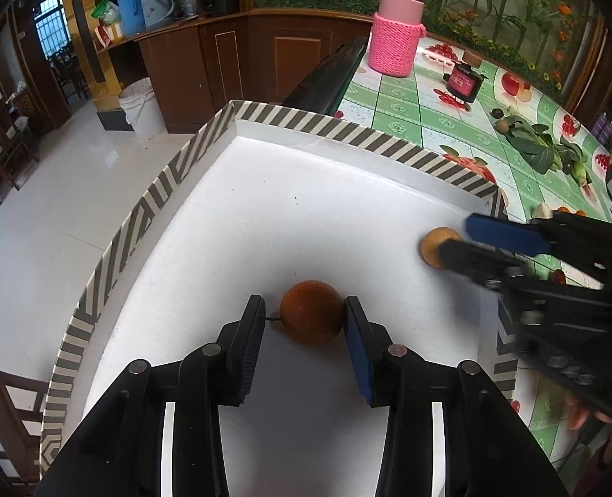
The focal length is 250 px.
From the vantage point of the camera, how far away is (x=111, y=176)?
3.923ft

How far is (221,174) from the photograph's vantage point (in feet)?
0.566

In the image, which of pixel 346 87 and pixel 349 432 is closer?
pixel 349 432

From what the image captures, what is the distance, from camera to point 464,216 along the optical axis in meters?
0.177

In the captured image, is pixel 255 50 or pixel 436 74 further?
pixel 255 50

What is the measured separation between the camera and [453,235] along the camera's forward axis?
0.139 m

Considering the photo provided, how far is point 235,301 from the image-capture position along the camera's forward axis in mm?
132

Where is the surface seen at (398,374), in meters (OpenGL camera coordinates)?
(0.029, -0.040, -0.068)

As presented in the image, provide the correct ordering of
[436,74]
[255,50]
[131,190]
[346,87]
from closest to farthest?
[346,87], [436,74], [255,50], [131,190]

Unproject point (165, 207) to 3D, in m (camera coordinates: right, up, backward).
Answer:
(-0.087, 0.025, -0.139)

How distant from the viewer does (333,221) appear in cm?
16.4

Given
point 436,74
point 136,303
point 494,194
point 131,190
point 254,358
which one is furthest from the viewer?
point 131,190

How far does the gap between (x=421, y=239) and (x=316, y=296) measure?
3.81 inches

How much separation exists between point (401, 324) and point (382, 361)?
6.7cm

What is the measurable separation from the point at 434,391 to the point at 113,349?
0.160 metres

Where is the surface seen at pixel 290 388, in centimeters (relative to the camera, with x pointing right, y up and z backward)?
(-0.8, -7.1, -11.3)

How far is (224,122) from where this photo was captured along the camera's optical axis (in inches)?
6.55

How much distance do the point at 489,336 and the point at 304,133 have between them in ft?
0.634

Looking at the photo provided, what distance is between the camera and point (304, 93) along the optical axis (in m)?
0.264

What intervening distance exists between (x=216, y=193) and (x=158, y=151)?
5.003 ft

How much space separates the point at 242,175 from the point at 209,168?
0.028 meters

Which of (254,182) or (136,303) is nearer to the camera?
(136,303)

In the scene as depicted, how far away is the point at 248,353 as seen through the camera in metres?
0.083
